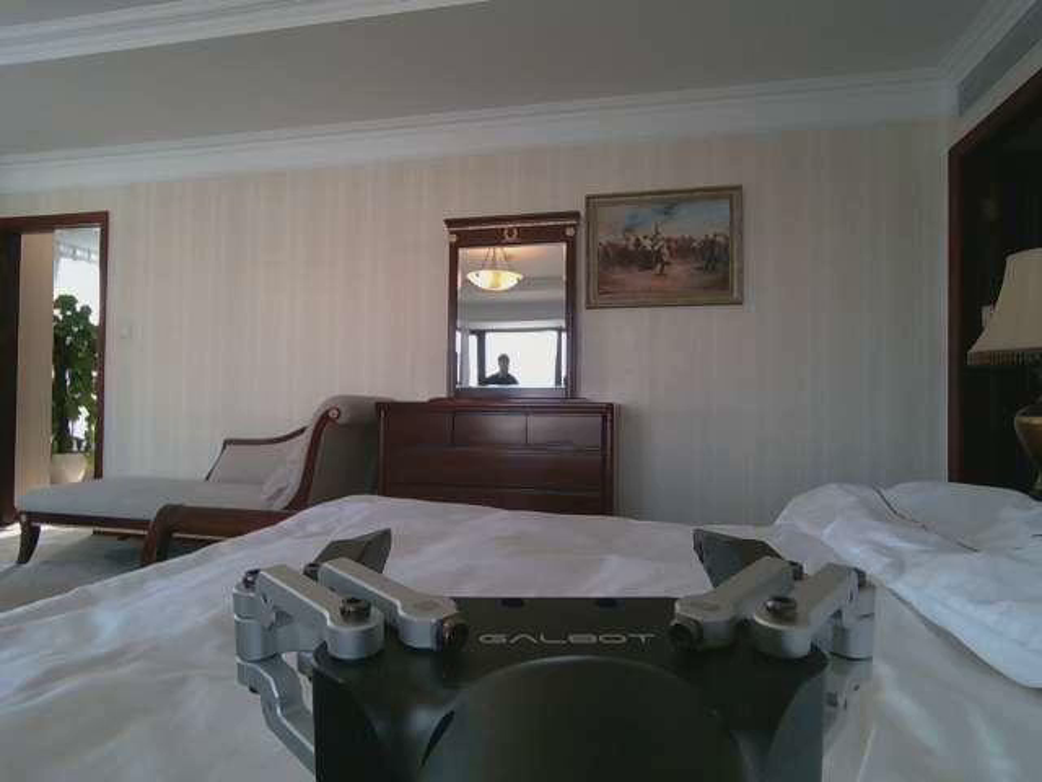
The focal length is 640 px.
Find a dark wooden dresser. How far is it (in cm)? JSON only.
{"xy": [518, 455], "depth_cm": 295.5}
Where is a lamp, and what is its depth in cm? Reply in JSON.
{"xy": [1011, 341], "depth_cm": 178.0}
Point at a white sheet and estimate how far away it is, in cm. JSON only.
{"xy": [118, 668], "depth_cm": 54.1}
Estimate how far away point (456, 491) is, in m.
3.017
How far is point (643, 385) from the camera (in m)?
3.304
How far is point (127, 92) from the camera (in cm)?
326.0
